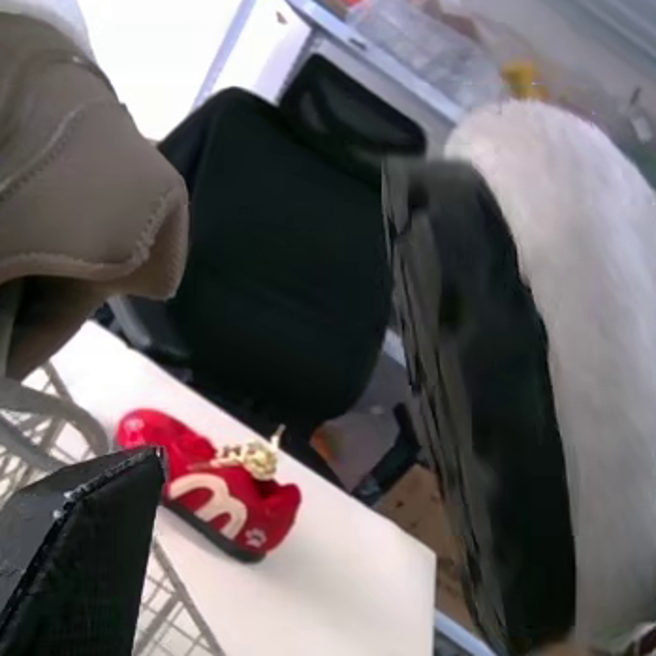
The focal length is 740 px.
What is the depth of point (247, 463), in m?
0.570
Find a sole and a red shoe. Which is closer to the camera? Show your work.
Sole: pixel (474, 339), depth ~ 9.0 cm
Red shoe: pixel (224, 491), depth ~ 56.6 cm
Compare the depths: 9.0 < 56.6
Closer to the camera: sole
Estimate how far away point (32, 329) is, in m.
0.190
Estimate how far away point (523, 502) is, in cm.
8.9
